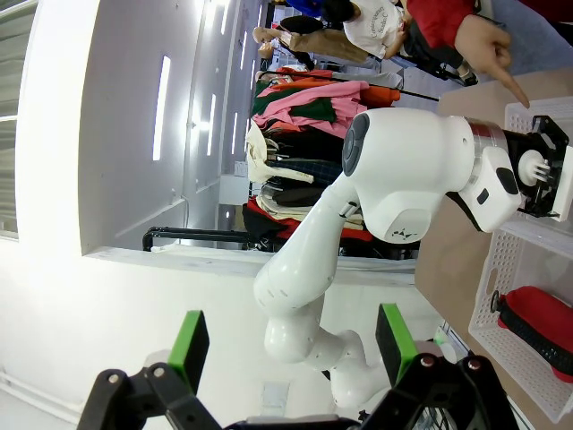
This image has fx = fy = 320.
Query: How far is point (44, 140) from me, looking through this camera in feet? No need to be exact.
Result: About 5 ft
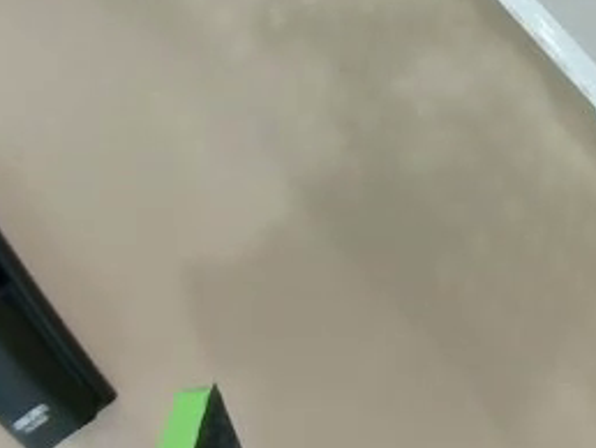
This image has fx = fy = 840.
Query: How far is point (363, 123) from me, looking through this camera in feet? No need to be exact.
Result: About 1 ft
